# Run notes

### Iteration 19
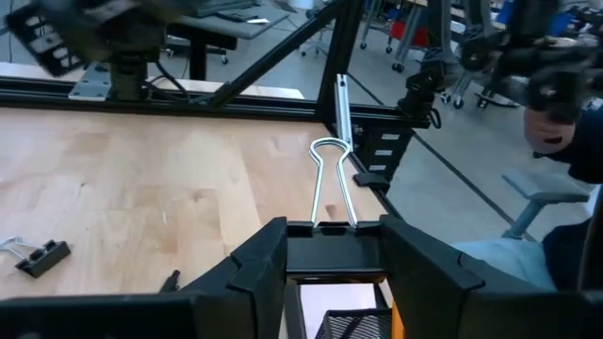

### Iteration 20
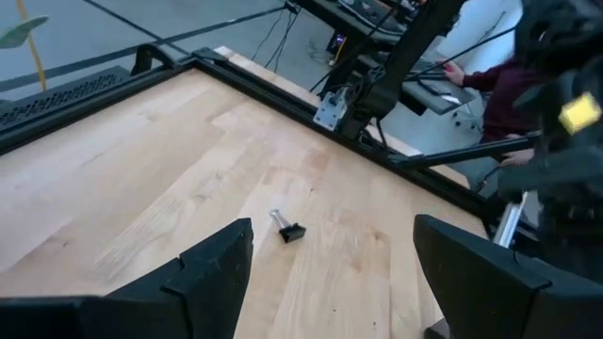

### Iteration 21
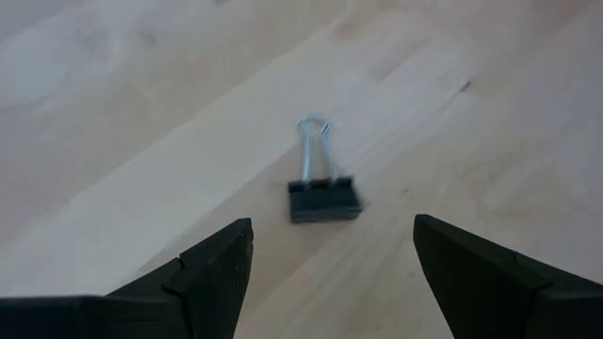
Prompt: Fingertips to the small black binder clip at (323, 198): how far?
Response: It's 37 mm.

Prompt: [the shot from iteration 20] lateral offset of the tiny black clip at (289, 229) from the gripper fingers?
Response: Approximately 31 mm to the left.

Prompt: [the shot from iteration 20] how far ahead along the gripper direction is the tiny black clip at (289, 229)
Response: 268 mm in the pointing direction.

